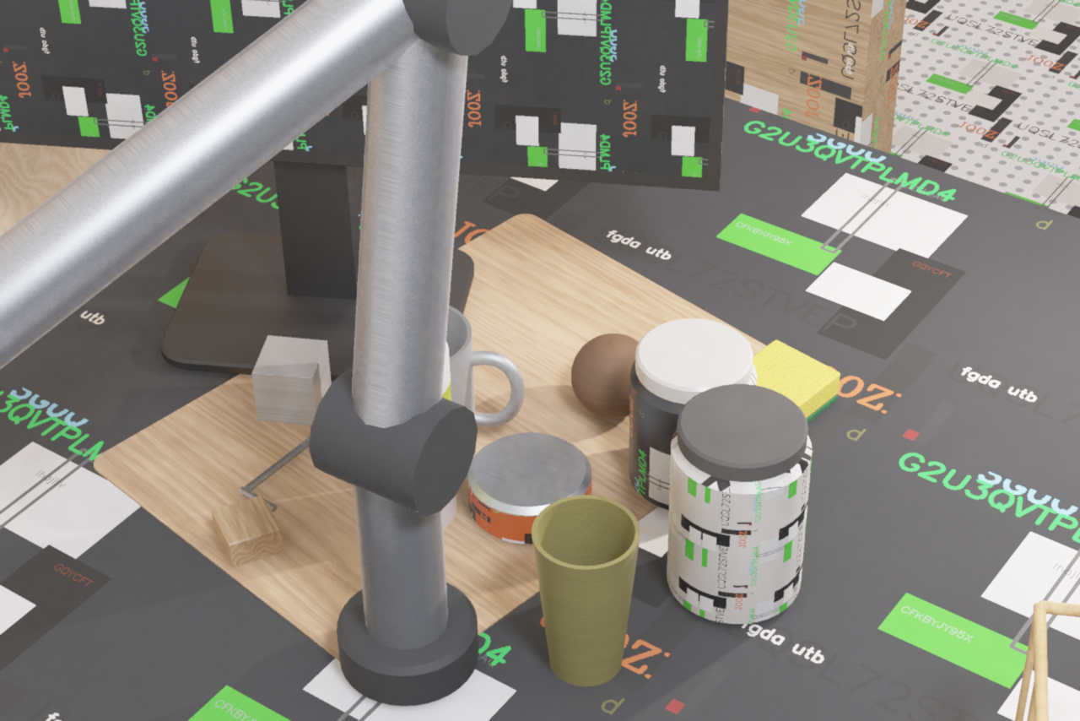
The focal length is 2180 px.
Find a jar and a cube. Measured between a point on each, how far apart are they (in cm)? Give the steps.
Jar: at (738, 503), depth ≈ 134.8 cm
Cube: at (290, 379), depth ≈ 155.7 cm
Offset in the image plane ≈ 31.0 cm
Depth offset = 155.7 - 134.8 = 20.9 cm
Total distance = √(offset in the image plane² + depth offset²) = √(31.0² + 20.9²) = 37.4 cm
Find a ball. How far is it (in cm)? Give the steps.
Position in the image: (605, 375)
Edge pixels: (597, 415), (607, 333)
Size in the image = √((607 - 597)² + (415 - 333)²) = 83 px
Physical size ≈ 5.8 cm
Distance = focal length · physical size / size in the image = 2180 · 5.8 / 83 = 152.3 cm
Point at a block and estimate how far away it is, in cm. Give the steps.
Position in the image: (247, 531)
Edge pixels: (238, 502), (256, 560)
Size in the image = √((256 - 238)² + (560 - 502)²) = 61 px
Physical size ≈ 4.2 cm
Distance = focal length · physical size / size in the image = 2180 · 4.2 / 61 = 150.1 cm
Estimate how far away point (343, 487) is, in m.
1.529
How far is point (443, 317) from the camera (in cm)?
123.2
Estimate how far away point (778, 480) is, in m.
1.347
